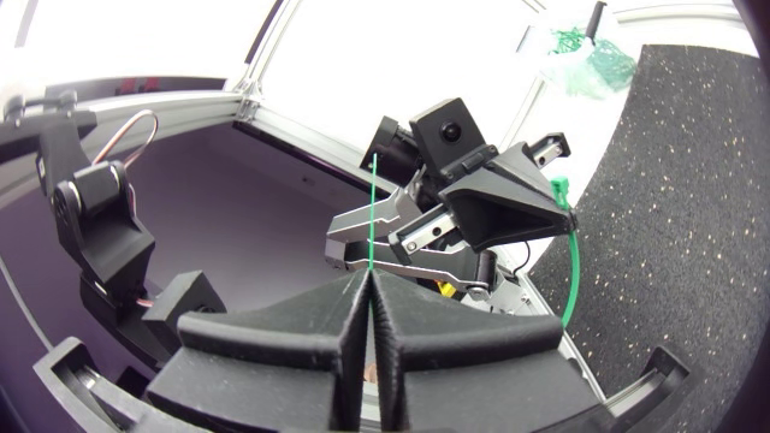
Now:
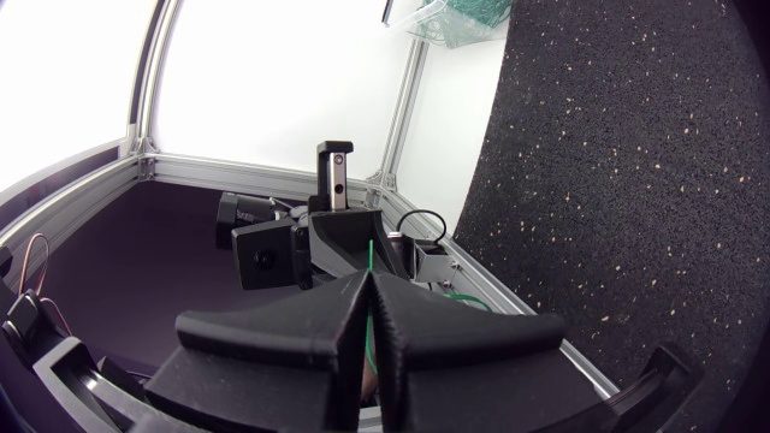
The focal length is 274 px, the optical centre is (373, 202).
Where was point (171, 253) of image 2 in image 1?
[226, 199]
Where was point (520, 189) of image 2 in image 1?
[604, 245]
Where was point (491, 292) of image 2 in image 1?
hidden
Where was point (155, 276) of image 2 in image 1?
[203, 214]
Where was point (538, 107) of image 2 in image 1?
[638, 177]
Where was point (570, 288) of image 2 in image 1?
[622, 345]
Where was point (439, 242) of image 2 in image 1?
[516, 273]
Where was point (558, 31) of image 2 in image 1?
[669, 114]
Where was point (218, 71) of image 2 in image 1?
[346, 44]
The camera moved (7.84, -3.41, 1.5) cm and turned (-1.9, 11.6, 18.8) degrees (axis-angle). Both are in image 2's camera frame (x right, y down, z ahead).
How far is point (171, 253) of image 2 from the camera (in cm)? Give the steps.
Match in image 1: (226, 199)
Lens distortion: too large to triangulate
Depth: about 169.2 cm
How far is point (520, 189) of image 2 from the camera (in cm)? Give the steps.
Match in image 1: (604, 245)
Lens distortion: too large to triangulate
Depth: about 37.3 cm
